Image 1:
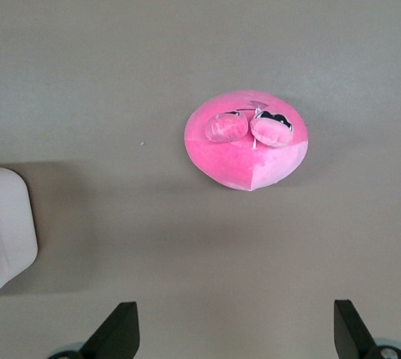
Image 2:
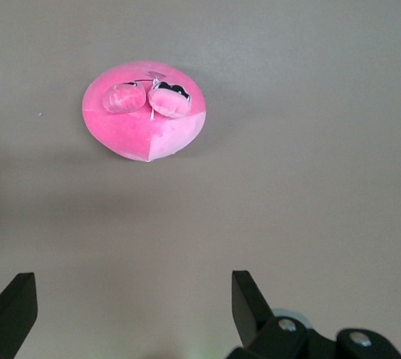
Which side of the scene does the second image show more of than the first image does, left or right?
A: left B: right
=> B
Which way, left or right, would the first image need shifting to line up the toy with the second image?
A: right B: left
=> B
